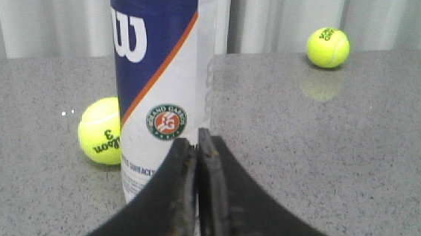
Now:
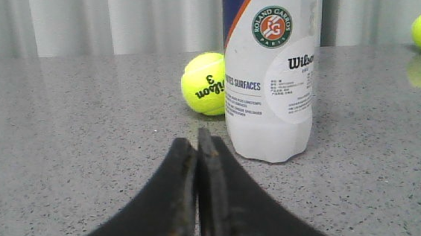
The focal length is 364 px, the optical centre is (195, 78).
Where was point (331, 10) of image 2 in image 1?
[237, 18]
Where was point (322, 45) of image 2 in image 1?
[228, 52]
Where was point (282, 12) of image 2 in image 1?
[176, 109]
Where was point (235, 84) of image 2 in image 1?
[130, 167]
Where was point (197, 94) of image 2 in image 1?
[95, 148]
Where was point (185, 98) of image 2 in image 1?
[83, 149]
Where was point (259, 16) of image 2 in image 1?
[153, 111]
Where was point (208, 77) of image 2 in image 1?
[106, 132]
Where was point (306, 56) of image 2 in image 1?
hidden
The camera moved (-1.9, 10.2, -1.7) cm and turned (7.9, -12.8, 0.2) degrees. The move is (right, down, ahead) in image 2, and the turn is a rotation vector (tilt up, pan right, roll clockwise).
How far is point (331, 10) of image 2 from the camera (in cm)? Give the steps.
In image 1: (237, 18)
Lens distortion: small
Without the rotation = (237, 18) rotated by (-7.9, 12.8, -0.2) degrees = (322, 67)
Disparity in y = 67 − 10 = 57 px
Pixels from centre = 67 − 78 = -11 px
Depth = (focal length × move down − pixels from centre × move ahead) / disparity = (364 × 10.2 − (-11) × (-1.7)) / 57 = (3712.8 − 18.7) / 57 = 3694.1 / 57 = 64.8 cm
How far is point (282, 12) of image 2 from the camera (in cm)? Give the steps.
In image 1: (176, 109)
Lens distortion: small
Without the rotation = (176, 109) rotated by (-7.9, 12.8, -0.2) degrees = (259, 161)
Disparity in y = 161 − 12 = 149 px
Pixels from centre = 161 − 78 = 83 px
Depth = (focal length × move down − pixels from centre × move ahead) / disparity = (364 × 10.2 − 83 × (-1.7)) / 149 = (3712.8 − (-141.1)) / 149 = 3853.9 / 149 = 25.9 cm
